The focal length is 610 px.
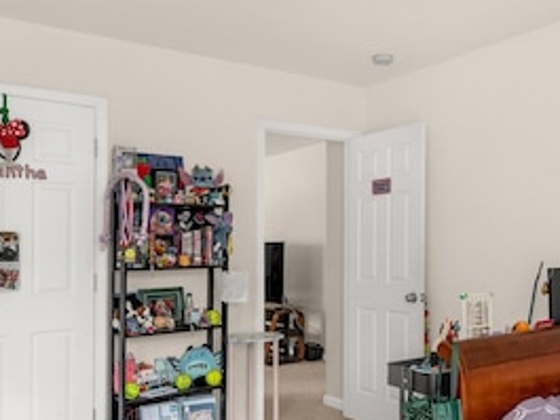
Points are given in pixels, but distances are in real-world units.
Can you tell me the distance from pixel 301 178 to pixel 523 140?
3.98m

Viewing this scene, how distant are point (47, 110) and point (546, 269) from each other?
281 cm

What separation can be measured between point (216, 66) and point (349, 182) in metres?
1.25

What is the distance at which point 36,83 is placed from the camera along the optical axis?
3487mm

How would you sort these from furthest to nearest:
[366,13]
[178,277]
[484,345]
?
[178,277], [366,13], [484,345]

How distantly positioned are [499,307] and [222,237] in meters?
1.68

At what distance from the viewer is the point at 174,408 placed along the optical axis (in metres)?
3.46

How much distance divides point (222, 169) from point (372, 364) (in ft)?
5.56

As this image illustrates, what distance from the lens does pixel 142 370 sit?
353 cm

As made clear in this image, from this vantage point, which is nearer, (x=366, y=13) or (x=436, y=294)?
(x=366, y=13)

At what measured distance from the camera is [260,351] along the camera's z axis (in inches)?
155

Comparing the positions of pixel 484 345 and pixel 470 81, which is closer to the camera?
pixel 484 345

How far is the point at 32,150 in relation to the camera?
11.1ft

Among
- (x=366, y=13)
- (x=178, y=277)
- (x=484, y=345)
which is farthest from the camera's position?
(x=178, y=277)

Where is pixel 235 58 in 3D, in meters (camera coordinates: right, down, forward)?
(-0.25, -0.94, 3.96)

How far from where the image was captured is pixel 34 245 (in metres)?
3.36

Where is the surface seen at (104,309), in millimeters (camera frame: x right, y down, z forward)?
(-962, 567, 3513)

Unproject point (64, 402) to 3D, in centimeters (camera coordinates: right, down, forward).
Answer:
(-115, 106, 340)

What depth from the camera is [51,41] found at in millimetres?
3529

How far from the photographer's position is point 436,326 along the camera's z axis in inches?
152

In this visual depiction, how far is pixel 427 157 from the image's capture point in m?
4.00

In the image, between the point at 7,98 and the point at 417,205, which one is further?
the point at 417,205

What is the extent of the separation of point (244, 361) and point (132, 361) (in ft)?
2.70
